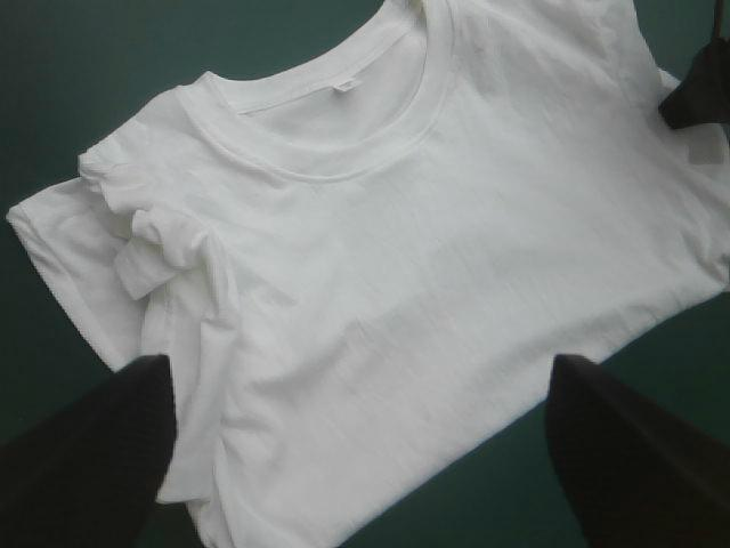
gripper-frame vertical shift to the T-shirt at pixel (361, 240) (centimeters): down by 5
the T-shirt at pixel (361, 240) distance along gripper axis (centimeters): 24
